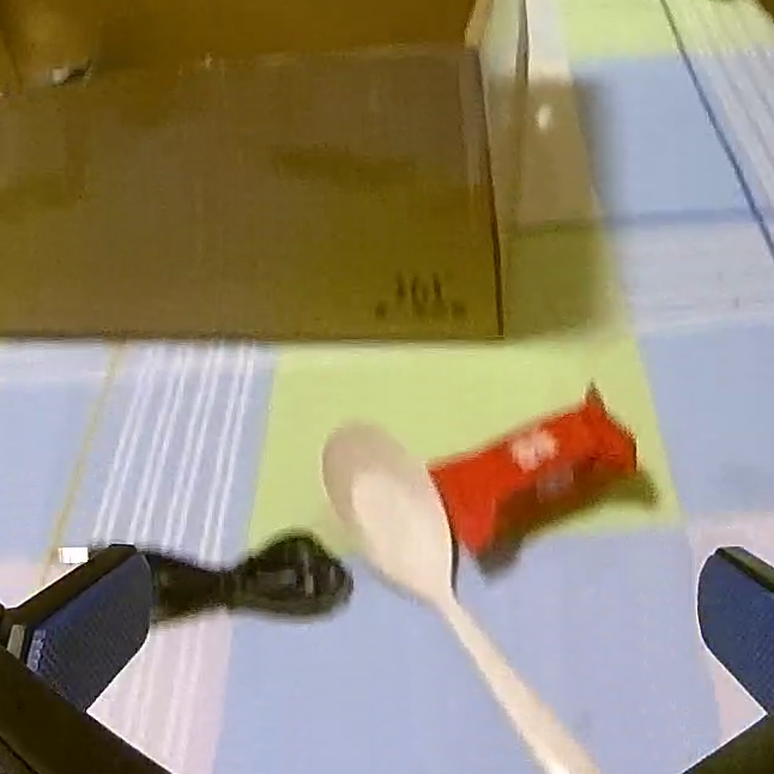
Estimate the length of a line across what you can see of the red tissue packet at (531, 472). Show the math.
True size ~ 6.2 cm
Edge pixels: (448, 513), (625, 428)
Size in the image = sqrt((625 - 448)**2 + (513 - 428)**2) = 196 px
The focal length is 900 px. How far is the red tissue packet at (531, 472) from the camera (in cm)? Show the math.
Distance from the camera = focal length * true size / size in the image = 900 * 6.2 / 196 = 28.5 cm
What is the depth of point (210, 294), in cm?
35.2
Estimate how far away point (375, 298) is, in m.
0.34
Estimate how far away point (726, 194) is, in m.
0.41
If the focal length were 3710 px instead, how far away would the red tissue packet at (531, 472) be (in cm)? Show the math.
Distance from the camera = focal length * true size / size in the image = 3710 * 6.2 / 196 = 117.4 cm
